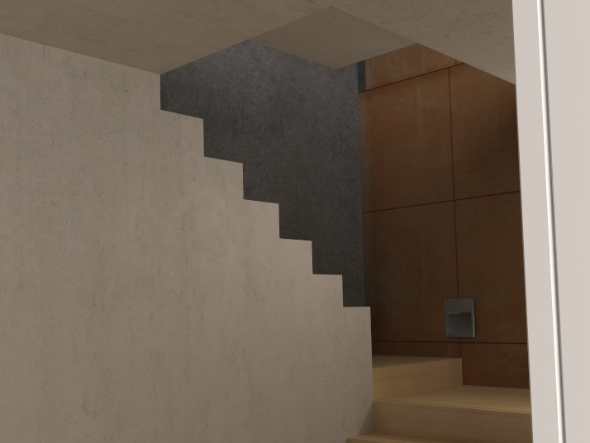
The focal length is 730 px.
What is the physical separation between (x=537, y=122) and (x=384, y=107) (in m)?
5.16

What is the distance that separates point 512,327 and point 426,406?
108 centimetres

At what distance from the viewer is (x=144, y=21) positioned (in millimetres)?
2705

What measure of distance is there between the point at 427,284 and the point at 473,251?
1.37 feet

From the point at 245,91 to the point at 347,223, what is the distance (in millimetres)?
1302

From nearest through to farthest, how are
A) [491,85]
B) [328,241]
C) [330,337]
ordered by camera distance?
[330,337]
[491,85]
[328,241]

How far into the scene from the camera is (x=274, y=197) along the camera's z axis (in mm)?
4944

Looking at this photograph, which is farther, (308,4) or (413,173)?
(413,173)

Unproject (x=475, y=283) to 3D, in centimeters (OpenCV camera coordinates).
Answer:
(121, 42, 494)

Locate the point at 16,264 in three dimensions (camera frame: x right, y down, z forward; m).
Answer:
(-1.05, 0.16, 2.71)

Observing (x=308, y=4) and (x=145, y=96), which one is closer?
(x=308, y=4)

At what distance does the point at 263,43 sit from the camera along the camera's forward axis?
12.5ft

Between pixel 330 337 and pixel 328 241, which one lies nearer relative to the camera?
pixel 330 337

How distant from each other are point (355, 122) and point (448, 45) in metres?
2.62

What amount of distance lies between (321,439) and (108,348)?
143cm

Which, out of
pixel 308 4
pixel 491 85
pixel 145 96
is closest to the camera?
pixel 308 4

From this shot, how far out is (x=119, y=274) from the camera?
3039 mm

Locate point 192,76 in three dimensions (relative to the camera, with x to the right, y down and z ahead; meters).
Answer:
(-0.63, -0.89, 4.51)

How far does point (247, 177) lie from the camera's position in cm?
477

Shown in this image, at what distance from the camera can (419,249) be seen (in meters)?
5.26

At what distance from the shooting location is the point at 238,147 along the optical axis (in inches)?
187

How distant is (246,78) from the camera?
15.9 ft

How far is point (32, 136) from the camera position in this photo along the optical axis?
2.82m
